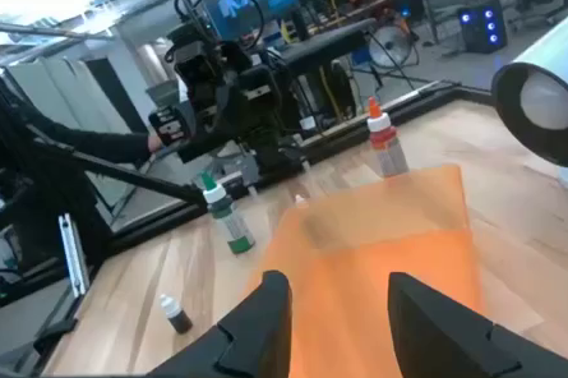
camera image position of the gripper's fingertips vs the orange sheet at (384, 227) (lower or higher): Lower.
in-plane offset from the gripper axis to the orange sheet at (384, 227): 3.2 in to the right, then 4.5 in down.
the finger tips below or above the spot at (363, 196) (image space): Below.
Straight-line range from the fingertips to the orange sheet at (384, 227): 14.1 in.
